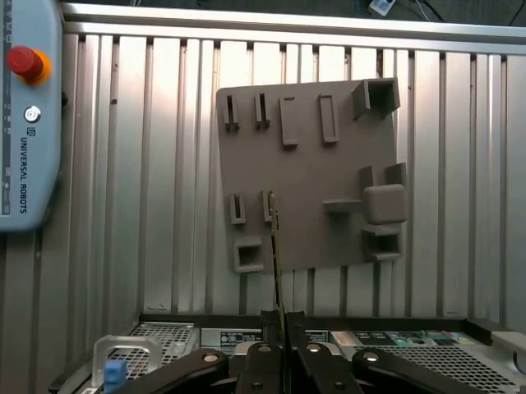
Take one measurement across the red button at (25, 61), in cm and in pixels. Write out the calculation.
Real size ≈ 2.9 cm
Opposite edges: (17, 74), (33, 50)
Size in the image = √((33 − 17)² + (74 − 50)²) = 29 px
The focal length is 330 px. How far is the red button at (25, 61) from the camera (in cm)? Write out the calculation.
Distance from the camera = focal length × real size ÷ size in the image = 330 × 2.9 ÷ 29 = 33.0 cm
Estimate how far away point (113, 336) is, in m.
0.243
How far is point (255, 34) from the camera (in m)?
0.390
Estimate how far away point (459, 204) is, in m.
0.394
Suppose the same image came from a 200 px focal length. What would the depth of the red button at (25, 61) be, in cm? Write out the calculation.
Distance from the camera = focal length × real size ÷ size in the image = 200 × 2.9 ÷ 29 = 20.0 cm
